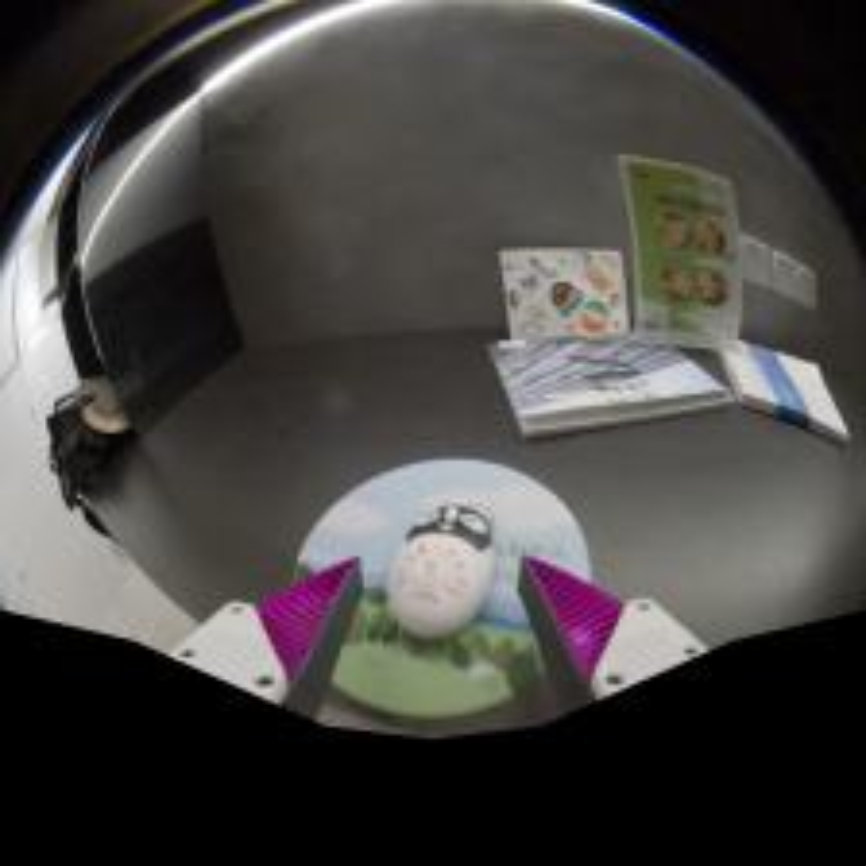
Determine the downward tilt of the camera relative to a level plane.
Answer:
35 deg.
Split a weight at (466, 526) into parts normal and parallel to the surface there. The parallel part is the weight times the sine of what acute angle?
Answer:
27 deg.
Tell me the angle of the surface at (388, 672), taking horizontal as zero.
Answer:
1 deg.
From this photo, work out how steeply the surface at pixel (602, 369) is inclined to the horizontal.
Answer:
0 deg.
